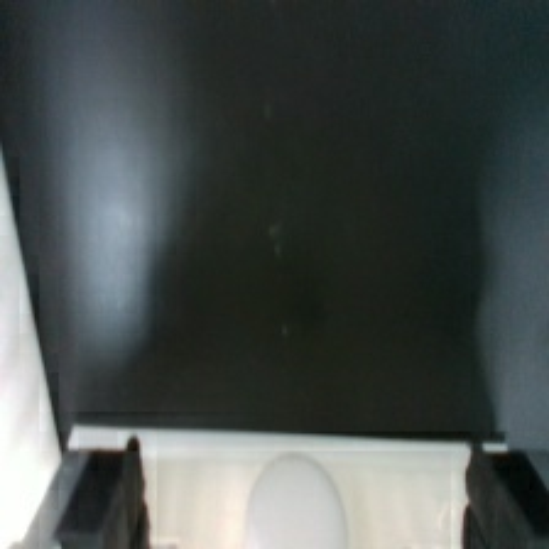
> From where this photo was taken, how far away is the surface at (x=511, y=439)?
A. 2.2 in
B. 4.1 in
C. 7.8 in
B.
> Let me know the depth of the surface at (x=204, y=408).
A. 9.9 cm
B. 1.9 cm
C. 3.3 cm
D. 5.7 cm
A.
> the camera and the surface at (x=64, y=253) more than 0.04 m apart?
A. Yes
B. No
A.
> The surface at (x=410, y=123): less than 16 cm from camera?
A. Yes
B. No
A.
